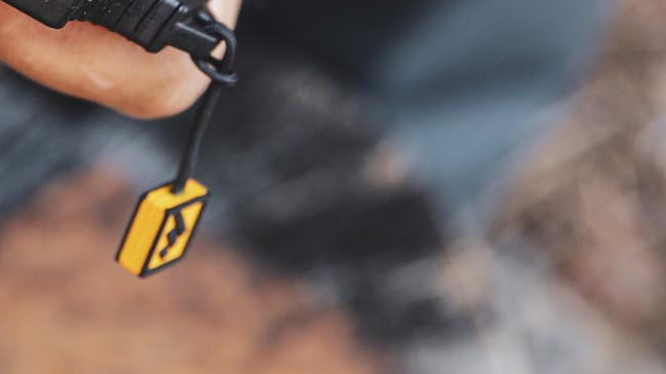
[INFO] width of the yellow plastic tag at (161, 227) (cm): 1
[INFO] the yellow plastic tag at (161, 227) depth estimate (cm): 36
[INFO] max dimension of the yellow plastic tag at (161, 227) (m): 0.02
